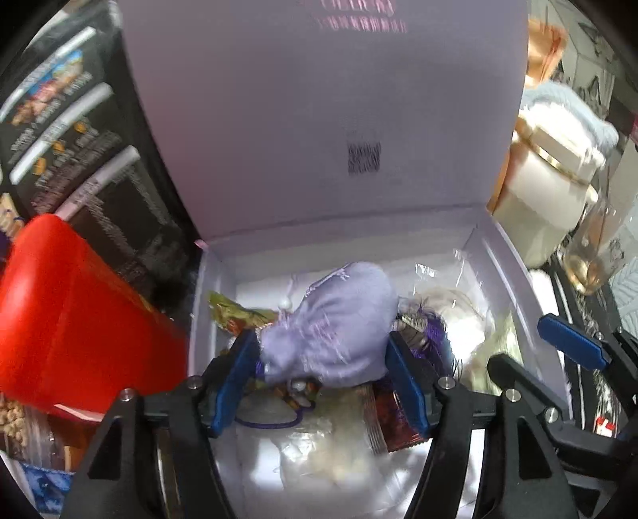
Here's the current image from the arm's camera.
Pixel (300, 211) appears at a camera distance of 13.7 cm.
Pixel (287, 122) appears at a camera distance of 9.5 cm.
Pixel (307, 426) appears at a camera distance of 12.3 cm.
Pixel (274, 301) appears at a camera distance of 17.9 cm.
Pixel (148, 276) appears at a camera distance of 15.4 cm.
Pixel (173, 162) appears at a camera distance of 10.0 cm.
